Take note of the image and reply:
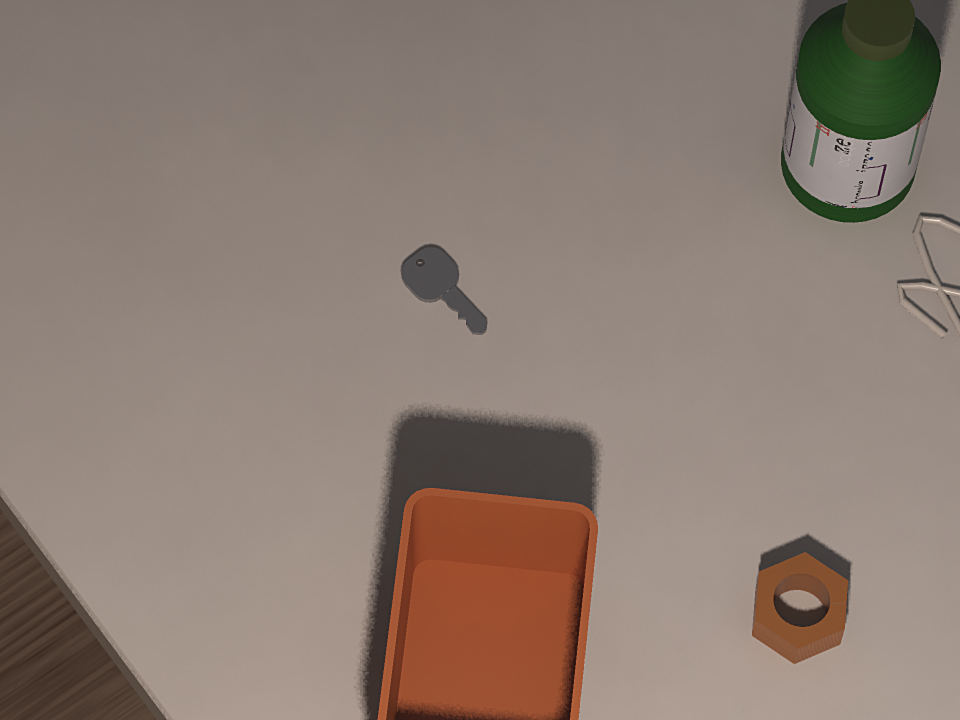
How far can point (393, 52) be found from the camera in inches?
69.23

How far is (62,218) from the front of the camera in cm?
172.2

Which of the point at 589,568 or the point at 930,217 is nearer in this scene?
the point at 589,568

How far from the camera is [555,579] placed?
1650mm

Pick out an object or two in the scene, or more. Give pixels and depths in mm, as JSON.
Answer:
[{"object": "nut", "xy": [809, 581], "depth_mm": 1640}, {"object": "key", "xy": [440, 285], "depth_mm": 1706}]

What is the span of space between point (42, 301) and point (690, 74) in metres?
0.316

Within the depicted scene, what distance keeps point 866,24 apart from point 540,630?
29.5cm

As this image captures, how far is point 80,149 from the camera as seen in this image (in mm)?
1736

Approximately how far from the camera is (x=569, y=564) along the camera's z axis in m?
1.641

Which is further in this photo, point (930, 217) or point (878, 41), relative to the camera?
point (930, 217)

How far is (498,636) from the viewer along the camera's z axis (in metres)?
1.639

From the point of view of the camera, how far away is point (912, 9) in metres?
1.613

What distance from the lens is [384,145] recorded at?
1.739 meters

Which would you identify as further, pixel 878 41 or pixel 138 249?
pixel 138 249

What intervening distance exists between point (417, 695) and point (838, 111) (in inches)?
12.21

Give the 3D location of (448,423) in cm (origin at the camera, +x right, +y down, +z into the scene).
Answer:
(-1.4, 2.8, 168.3)

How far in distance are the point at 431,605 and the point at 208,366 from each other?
152 millimetres

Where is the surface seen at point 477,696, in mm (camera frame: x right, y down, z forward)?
(-1, 144, 1628)
